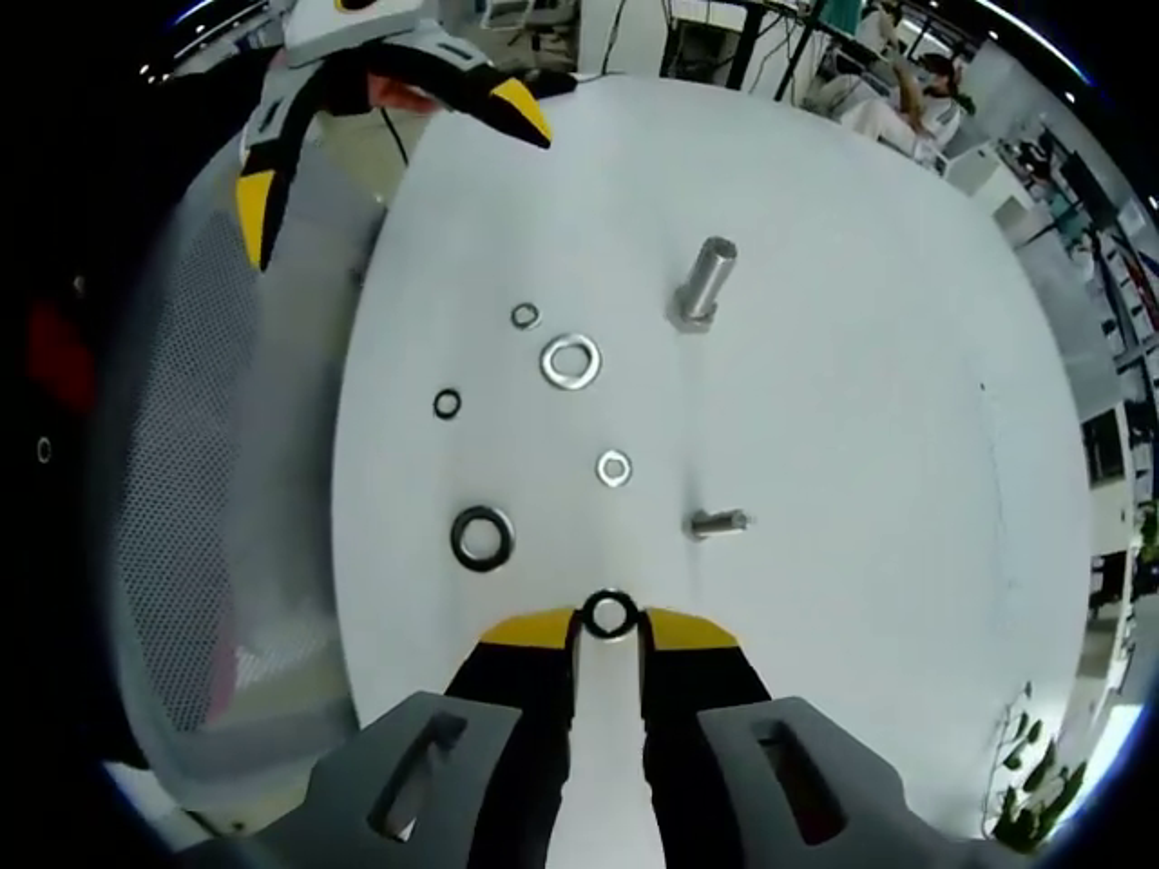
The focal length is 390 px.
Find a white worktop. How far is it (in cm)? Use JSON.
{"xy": [868, 361], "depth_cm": 24.1}
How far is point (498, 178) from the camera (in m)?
0.269
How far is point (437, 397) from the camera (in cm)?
21.5
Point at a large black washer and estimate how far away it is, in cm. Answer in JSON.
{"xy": [484, 538], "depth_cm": 19.7}
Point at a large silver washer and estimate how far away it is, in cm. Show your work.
Location: (571, 361)
Edges: (540, 362), (602, 362)
Span in the image = 602 − 540 = 62 px
Real span ≈ 3.7 cm
Distance from the camera = focal length × real span ÷ span in the image = 390 × 3.7 ÷ 62 = 23.3 cm
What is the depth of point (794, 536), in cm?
20.5
